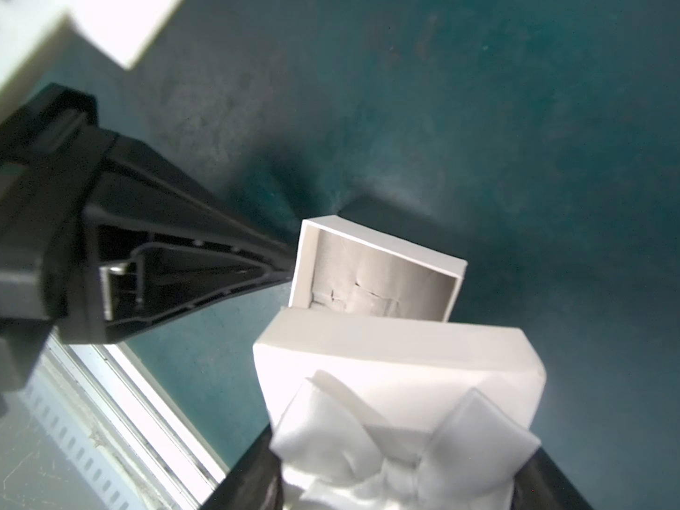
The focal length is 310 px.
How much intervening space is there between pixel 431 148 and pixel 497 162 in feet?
0.099

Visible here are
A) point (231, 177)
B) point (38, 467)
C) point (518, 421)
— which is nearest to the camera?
point (518, 421)

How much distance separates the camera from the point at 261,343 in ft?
0.253

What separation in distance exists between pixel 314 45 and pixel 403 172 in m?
0.074

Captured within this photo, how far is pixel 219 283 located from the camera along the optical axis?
0.481 ft

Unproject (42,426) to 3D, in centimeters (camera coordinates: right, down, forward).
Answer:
(-25.5, 13.9, 31.5)

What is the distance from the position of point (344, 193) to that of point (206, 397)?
0.166 metres

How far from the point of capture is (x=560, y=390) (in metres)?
0.135

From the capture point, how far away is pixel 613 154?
0.374ft

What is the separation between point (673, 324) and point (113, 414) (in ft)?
1.188

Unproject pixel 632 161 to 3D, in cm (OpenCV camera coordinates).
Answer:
(11.8, -3.5, 11.2)

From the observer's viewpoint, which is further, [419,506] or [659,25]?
[659,25]

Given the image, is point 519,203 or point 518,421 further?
point 519,203

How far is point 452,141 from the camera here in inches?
5.49

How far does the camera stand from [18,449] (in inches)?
13.31

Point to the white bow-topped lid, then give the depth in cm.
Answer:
(394, 351), 7.2 cm

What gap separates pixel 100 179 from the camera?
4.70 inches

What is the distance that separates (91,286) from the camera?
0.409 feet
